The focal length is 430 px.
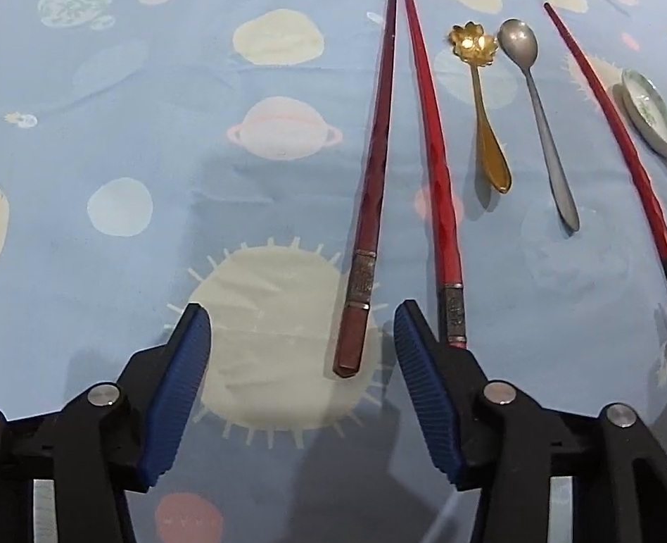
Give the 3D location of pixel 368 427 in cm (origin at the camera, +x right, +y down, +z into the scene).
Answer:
(1.1, 4.7, 12.3)

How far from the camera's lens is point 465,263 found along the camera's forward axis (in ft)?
0.491

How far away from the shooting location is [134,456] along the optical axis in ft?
0.221

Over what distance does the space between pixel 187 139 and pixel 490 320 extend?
0.436 ft

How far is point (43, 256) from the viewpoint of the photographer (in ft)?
0.427

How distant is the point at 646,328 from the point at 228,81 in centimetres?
21.1

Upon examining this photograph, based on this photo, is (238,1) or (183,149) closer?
(183,149)

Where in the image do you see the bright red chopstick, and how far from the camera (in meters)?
[432, 168], 0.165 meters

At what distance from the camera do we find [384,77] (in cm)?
18.5

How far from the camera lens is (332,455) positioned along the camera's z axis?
0.388 feet

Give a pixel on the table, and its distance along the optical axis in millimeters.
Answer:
(53, 163), 146 millimeters

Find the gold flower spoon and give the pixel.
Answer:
[483,106]

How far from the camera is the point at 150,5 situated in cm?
19.3

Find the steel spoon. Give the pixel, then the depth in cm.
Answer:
[537, 119], 18.8 cm

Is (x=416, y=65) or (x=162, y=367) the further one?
(x=416, y=65)

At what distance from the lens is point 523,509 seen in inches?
2.19

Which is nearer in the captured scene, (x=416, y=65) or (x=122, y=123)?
(x=122, y=123)

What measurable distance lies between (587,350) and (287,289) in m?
0.111

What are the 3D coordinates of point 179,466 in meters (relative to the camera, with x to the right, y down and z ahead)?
(-0.042, 0.058, 0.110)

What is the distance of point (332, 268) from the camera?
0.472 feet

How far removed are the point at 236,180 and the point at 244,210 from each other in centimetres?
1.4

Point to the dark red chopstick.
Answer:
(373, 175)
